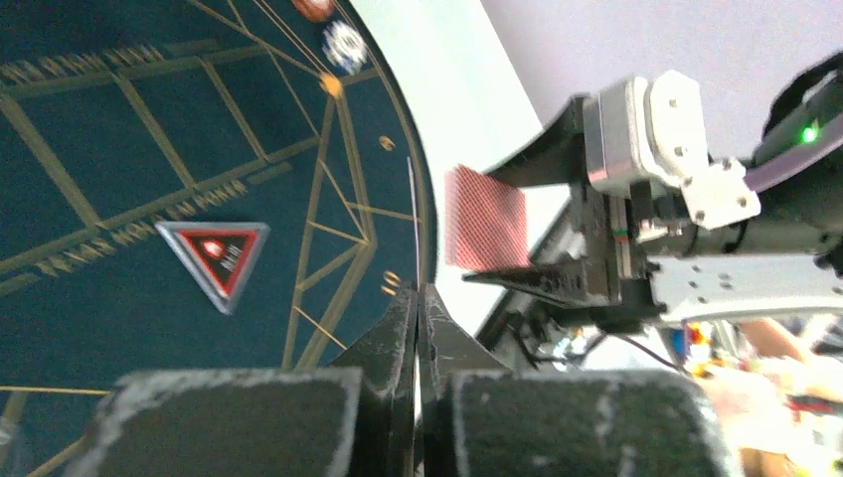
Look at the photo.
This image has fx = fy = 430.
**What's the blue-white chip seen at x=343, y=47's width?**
approximately 4.7 centimetres

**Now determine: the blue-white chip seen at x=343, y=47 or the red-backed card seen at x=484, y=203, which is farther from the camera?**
the blue-white chip

